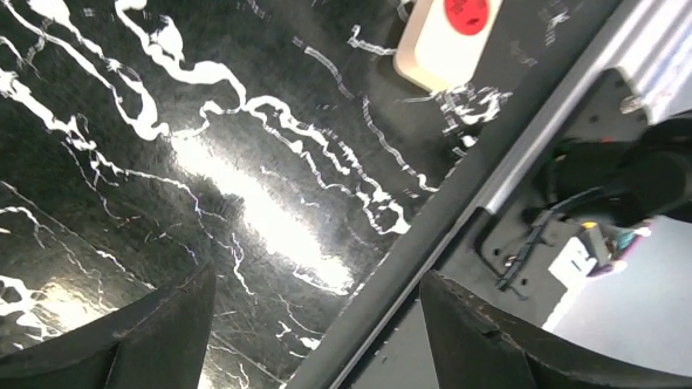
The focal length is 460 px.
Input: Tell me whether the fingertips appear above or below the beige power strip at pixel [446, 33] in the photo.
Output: Below
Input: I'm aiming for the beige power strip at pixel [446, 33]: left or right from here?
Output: Right
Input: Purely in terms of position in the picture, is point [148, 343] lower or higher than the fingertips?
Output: Lower
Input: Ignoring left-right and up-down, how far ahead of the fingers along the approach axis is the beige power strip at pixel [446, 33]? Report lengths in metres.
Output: 0.200 m
